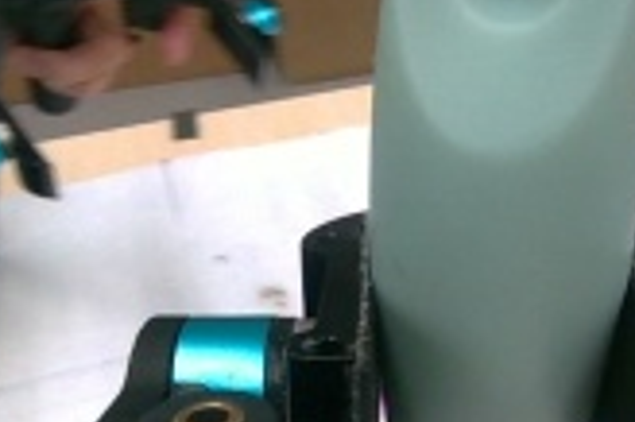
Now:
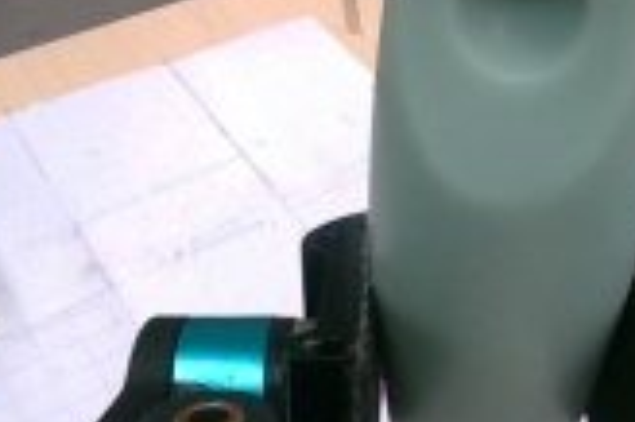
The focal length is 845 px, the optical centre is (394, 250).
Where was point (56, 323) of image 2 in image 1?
hidden
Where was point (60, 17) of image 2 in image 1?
hidden
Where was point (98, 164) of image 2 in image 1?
hidden
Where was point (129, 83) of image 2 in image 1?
hidden
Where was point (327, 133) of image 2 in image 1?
hidden
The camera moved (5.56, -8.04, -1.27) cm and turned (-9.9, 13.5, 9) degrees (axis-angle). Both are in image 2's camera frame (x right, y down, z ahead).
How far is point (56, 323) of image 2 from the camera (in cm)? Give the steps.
In image 1: hidden, so can't triangulate
Depth ~ 50.7 cm
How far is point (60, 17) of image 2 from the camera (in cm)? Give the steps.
In image 1: hidden, so can't triangulate
Depth ~ 182.1 cm
